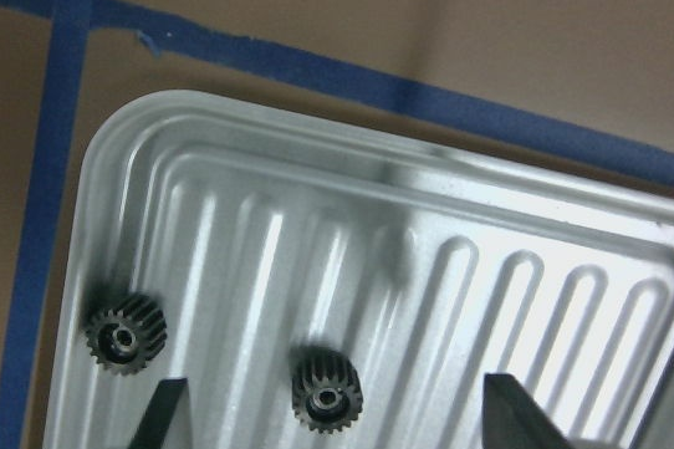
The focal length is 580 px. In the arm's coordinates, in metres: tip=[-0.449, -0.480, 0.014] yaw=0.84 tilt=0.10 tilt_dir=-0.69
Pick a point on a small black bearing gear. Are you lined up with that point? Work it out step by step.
Small black bearing gear: pixel (127, 332)
Going straight down, the gripper lands at: (330, 374)
Gap right in the image ≈ -0.059 m
Gap up in the image ≈ 0.014 m
Image right, in the arm's axes = (cos(yaw), sin(yaw)) = (cos(0.84), sin(0.84)) = (0.667, 0.745)
Image up, in the arm's axes = (-sin(yaw), cos(yaw)) = (-0.745, 0.667)
Move = gap right × image right + gap up × image up = -0.059 × (0.667, 0.745) + 0.014 × (-0.745, 0.667) = (-0.050, -0.035) m
Goal = tip + move = (-0.449, -0.480) + (-0.050, -0.035) = (-0.499, -0.515) m
Length of the move = √((-0.050)² + (-0.035)²) = 0.061 m
Lined up (within 0.02 m)? 0.061 ≥ 0.02, so no
